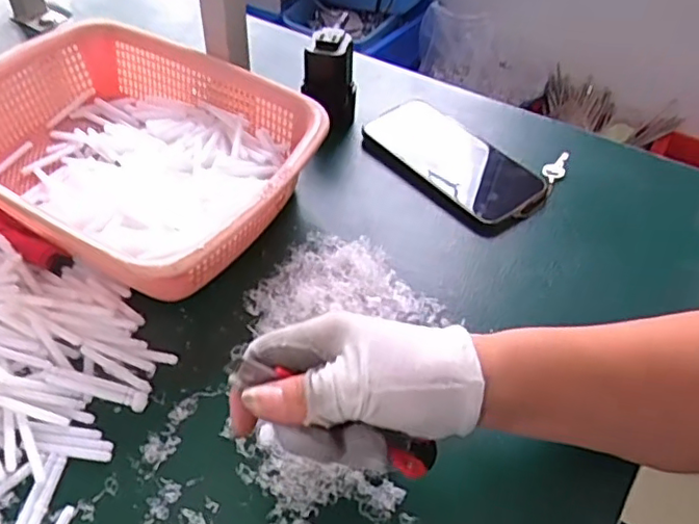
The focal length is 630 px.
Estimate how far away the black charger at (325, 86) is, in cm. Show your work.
Endpoints: (332, 26), (332, 132)
True size ≈ 9.8 cm
Size in pixels = 132 − 26 = 106 px
Distance from the camera = focal length × true size / size in pixels = 630 × 9.8 / 106 = 58.2 cm
